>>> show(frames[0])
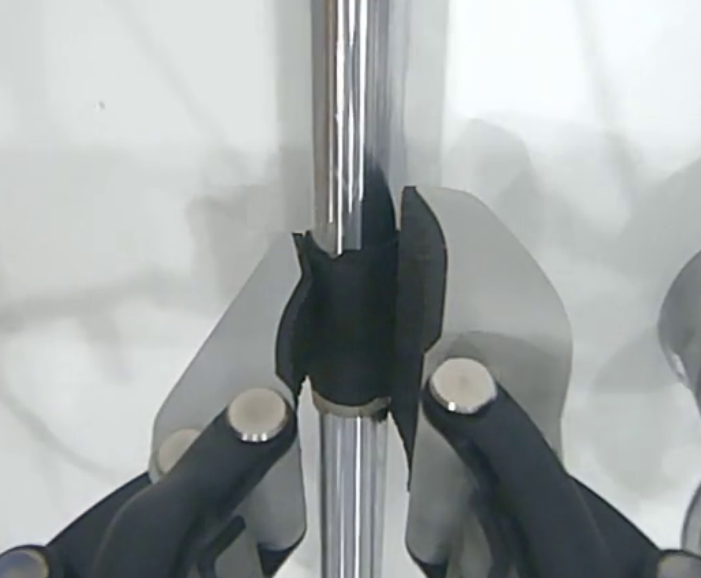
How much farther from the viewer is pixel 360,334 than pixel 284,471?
0.030 meters
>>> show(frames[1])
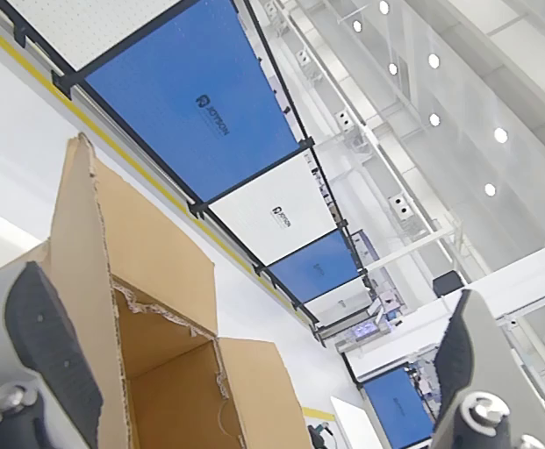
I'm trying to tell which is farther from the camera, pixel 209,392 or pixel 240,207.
pixel 240,207
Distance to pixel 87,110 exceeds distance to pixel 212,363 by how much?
1.984 meters
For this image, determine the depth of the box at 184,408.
0.536 meters
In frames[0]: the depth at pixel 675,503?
0.163 meters
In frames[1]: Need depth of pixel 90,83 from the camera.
2.412 meters
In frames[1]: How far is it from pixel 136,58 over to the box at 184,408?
2.305 meters
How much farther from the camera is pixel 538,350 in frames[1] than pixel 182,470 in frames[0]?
8.267 meters
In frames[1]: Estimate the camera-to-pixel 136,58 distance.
2.410 meters
